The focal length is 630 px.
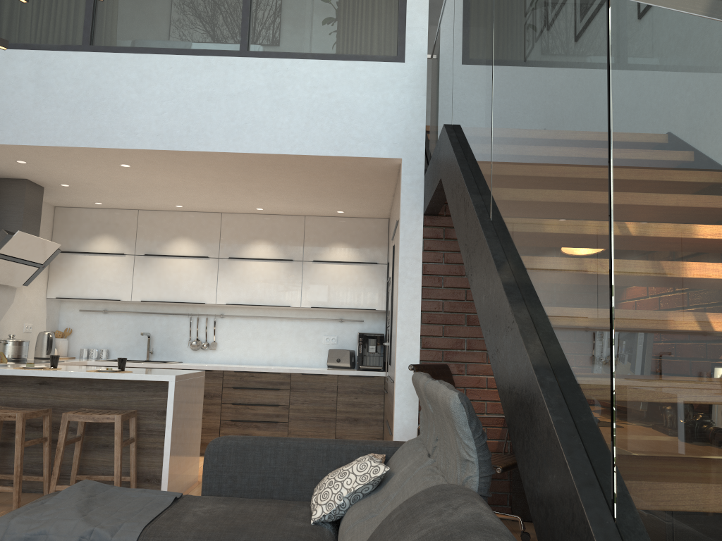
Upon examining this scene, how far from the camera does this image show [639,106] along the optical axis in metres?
1.00

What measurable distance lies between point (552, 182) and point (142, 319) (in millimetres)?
5900

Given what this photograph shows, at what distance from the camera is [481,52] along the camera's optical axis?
2486mm

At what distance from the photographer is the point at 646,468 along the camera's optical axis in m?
0.93

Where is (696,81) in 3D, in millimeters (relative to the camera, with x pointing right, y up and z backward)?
(444, 251, -828)

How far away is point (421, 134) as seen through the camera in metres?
4.37

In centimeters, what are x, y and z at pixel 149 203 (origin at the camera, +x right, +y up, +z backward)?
(-208, 66, -615)

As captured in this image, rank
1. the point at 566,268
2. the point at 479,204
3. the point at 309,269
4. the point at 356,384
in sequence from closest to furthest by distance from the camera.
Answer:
the point at 566,268, the point at 479,204, the point at 356,384, the point at 309,269

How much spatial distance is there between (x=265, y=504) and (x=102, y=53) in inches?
135

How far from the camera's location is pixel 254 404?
5.93 meters

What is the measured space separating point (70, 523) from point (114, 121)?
301 centimetres

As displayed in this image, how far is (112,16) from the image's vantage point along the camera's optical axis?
4.53 meters

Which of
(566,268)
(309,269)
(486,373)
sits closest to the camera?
(566,268)

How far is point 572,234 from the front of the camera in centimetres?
130

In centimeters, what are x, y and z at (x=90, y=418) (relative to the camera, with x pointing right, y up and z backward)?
(-172, -94, -397)

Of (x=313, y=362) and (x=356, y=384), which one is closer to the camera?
(x=356, y=384)

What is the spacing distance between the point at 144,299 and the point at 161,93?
2.58 metres

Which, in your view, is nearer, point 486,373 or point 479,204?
point 479,204

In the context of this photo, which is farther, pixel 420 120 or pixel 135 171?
pixel 135 171

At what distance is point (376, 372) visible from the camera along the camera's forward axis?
5.96m

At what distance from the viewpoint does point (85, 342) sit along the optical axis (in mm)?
6595

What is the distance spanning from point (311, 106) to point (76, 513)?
3032 mm

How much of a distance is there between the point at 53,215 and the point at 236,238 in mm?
1899
